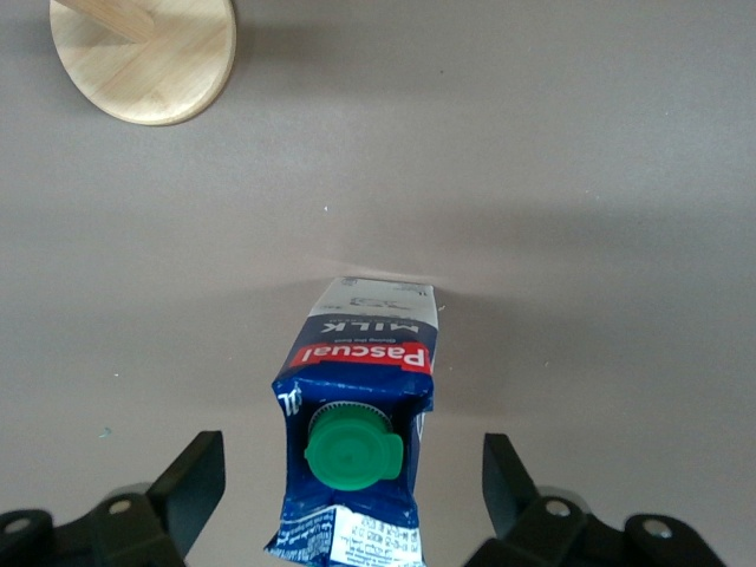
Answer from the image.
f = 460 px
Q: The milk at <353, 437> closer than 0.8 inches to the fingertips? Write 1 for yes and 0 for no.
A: 1
